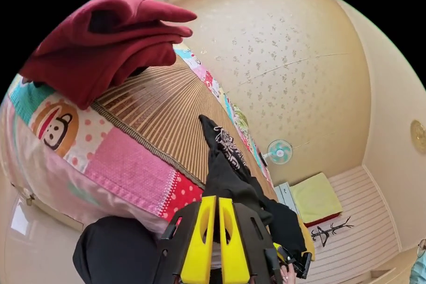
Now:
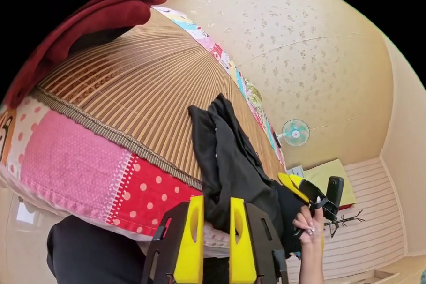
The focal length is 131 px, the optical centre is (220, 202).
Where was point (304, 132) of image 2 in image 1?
[287, 151]
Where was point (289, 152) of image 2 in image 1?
[275, 170]
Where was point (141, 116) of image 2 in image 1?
[176, 145]
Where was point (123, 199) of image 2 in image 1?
[171, 198]
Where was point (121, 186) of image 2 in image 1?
[170, 190]
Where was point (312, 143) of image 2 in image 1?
[296, 160]
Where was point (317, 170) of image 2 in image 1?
[303, 185]
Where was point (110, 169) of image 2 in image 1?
[164, 178]
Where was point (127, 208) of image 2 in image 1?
[173, 205]
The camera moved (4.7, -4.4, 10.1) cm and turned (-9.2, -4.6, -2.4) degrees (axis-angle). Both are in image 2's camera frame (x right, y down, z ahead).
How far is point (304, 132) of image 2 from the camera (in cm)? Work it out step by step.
In image 1: (287, 151)
Lens distortion: too large to triangulate
Depth ≈ 154.7 cm
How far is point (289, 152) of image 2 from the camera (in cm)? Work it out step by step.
In image 1: (275, 170)
Lens distortion: too large to triangulate
Depth ≈ 238.9 cm
